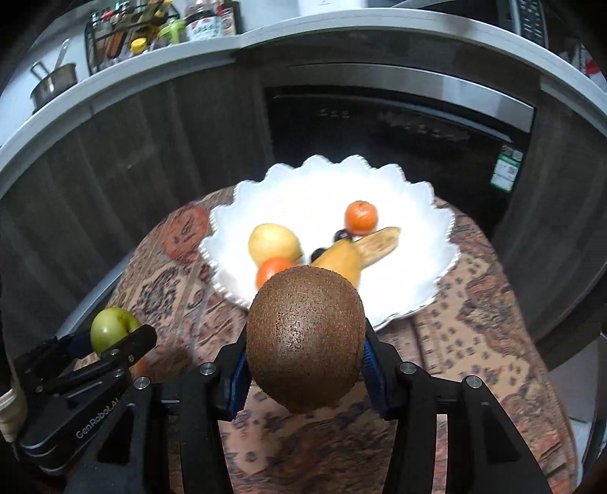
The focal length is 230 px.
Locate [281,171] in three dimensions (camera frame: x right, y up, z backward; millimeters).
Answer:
(-38, 135, -337)

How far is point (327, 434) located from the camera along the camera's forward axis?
0.159 m

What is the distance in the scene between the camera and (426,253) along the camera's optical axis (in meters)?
0.239

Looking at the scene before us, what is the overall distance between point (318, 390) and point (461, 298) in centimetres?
23.7

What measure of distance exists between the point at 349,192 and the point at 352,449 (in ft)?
1.063

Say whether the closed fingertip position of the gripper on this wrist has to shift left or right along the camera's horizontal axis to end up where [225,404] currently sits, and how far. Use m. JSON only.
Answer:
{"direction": "left", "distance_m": 0.027}

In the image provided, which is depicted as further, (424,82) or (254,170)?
(254,170)

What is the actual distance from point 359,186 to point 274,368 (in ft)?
1.019

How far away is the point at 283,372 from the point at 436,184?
46.5cm

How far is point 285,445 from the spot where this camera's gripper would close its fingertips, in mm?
124

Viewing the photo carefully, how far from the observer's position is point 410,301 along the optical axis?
7.51 inches

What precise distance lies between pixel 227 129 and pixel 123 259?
1.320 ft

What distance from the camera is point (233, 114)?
0.493m

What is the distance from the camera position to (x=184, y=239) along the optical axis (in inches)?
13.73

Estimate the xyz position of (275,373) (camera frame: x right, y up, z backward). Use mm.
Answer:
(-11, -39, -76)

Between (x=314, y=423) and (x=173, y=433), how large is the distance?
141 millimetres

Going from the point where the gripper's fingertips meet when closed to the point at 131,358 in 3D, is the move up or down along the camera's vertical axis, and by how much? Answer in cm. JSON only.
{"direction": "down", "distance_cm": 2.4}

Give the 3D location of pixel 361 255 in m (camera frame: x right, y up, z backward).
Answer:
(0.061, 0.006, -0.253)

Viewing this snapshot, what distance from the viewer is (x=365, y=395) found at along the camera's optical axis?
18.1 centimetres

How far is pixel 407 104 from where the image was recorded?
0.330 meters

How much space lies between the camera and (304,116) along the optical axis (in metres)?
0.473

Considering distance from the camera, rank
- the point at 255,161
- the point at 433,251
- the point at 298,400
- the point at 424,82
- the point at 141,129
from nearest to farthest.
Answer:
the point at 298,400 < the point at 433,251 < the point at 424,82 < the point at 141,129 < the point at 255,161

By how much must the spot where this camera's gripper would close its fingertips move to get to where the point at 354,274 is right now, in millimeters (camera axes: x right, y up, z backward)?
(45, 24, -94)

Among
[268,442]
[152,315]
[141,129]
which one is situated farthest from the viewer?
[141,129]

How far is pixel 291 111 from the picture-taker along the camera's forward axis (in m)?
0.482

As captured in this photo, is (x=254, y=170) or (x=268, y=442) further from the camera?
(x=254, y=170)

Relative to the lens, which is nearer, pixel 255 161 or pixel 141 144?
pixel 141 144
